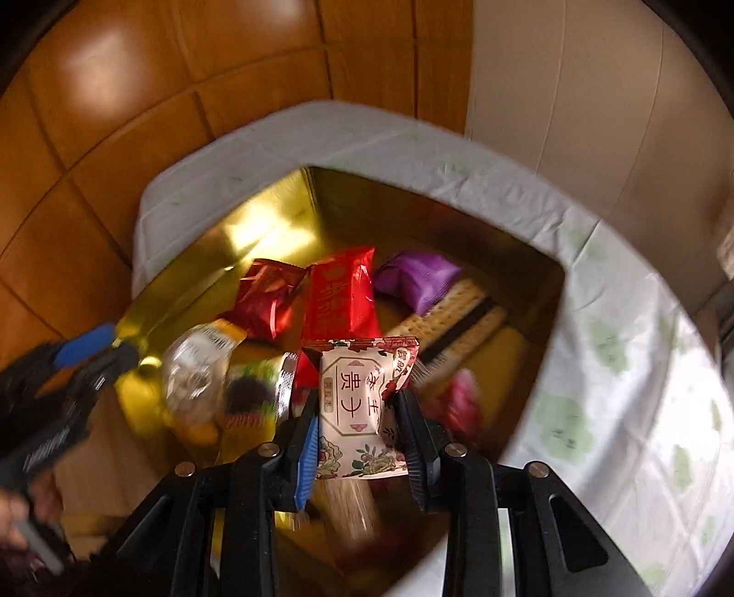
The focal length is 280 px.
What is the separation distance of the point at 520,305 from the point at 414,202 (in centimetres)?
12.3

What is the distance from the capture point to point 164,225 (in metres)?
0.323

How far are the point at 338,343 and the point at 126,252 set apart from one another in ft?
2.644

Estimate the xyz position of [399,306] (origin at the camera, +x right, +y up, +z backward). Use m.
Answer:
(0.028, 0.010, -0.206)

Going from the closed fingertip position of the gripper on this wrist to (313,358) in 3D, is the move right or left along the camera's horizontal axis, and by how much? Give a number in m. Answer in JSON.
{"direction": "left", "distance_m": 0.020}

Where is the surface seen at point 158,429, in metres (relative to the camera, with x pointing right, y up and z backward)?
(-0.164, -0.088, -0.173)

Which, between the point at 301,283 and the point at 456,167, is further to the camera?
the point at 456,167

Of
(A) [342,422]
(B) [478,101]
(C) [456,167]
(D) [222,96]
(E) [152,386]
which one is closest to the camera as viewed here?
(A) [342,422]

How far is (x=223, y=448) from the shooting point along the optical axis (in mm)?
142

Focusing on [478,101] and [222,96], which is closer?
[222,96]

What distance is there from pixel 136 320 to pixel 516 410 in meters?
0.301

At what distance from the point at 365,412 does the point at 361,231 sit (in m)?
0.203

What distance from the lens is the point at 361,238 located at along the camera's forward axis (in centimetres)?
25.9

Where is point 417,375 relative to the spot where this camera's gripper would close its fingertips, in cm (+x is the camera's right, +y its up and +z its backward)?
(3.3, 0.3, -3.7)

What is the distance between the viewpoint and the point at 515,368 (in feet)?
0.583

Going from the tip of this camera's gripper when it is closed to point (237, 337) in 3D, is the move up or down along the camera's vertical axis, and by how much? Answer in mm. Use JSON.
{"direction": "up", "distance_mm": 26}

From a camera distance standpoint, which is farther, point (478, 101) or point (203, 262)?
point (478, 101)

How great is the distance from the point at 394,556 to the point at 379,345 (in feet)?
0.401

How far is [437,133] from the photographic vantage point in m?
0.388

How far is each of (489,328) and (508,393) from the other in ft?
0.155

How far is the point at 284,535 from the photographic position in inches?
5.23

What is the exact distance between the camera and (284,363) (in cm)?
17.7

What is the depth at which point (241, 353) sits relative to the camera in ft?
0.647

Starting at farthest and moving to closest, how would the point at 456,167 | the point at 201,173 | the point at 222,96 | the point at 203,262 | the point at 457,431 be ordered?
1. the point at 222,96
2. the point at 201,173
3. the point at 456,167
4. the point at 203,262
5. the point at 457,431

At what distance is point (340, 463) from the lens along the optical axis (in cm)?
9.6

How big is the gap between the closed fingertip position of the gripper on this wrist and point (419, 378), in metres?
0.050

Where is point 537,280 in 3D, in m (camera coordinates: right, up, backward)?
(0.136, 0.031, -0.185)
